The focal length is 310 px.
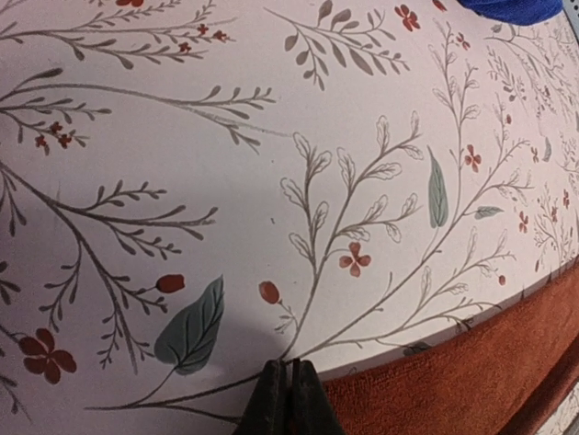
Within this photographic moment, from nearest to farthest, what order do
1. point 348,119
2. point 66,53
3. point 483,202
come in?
point 66,53 < point 348,119 < point 483,202

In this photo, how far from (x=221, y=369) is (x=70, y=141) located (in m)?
0.085

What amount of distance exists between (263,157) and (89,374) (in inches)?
3.51

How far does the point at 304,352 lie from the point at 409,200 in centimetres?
7.1

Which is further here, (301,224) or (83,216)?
(301,224)

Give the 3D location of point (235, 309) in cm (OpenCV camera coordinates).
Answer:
(-1.7, 2.8, 9.3)

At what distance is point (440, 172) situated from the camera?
0.127m

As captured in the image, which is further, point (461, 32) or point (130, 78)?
point (461, 32)

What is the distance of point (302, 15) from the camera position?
0.108 m

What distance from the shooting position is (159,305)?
3.33 inches

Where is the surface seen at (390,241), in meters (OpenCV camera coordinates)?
(0.038, 0.009, 0.115)

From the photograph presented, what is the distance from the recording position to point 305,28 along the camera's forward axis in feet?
0.353

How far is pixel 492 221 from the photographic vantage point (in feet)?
0.462

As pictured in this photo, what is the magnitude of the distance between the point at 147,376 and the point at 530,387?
227 millimetres

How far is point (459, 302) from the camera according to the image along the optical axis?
0.422 feet

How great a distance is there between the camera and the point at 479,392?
126mm

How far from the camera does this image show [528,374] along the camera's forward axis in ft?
0.479

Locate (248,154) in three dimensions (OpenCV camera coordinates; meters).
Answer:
(-0.013, -0.020, 0.097)

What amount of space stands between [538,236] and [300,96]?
179mm

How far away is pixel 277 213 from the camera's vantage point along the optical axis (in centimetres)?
9.9

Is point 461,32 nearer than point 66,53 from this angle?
No

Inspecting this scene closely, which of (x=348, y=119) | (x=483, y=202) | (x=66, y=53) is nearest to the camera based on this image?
(x=66, y=53)
